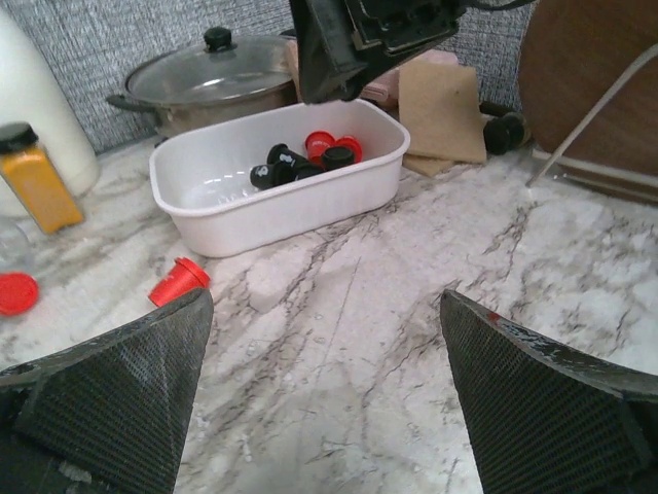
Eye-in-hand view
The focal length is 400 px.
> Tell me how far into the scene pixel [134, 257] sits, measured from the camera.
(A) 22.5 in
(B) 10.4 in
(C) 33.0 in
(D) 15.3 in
(D)
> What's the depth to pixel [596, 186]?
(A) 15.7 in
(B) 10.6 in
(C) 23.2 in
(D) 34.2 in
(A)
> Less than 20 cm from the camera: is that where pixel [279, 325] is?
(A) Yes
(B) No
(B)
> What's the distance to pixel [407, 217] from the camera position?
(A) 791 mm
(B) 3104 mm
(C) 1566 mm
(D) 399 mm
(D)
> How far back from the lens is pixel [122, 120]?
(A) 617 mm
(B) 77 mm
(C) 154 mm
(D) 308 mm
(A)
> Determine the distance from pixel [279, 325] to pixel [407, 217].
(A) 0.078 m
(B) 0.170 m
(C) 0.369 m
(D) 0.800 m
(B)
